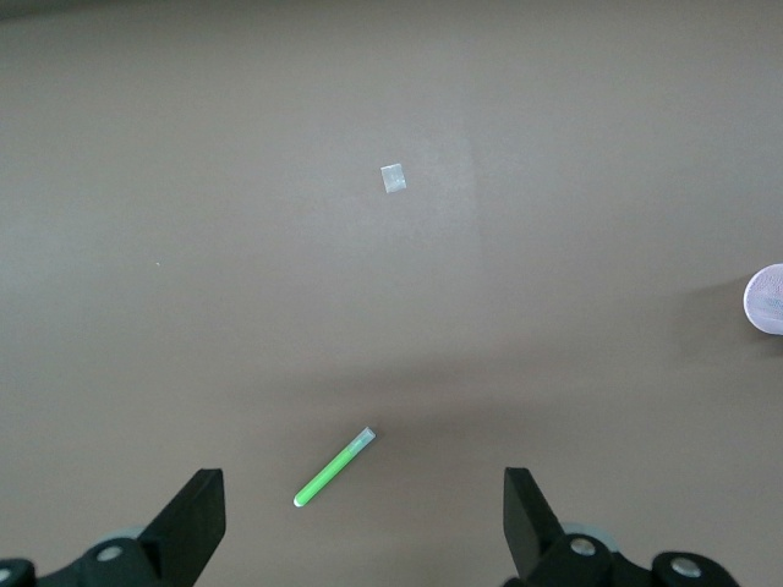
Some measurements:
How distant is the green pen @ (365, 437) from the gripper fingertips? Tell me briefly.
418 millimetres from the fingertips.
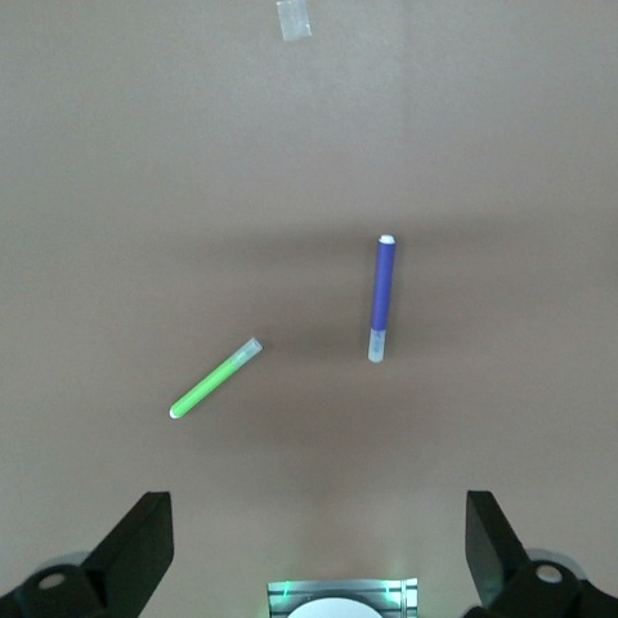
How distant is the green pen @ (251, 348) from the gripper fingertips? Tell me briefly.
370 millimetres from the fingertips.
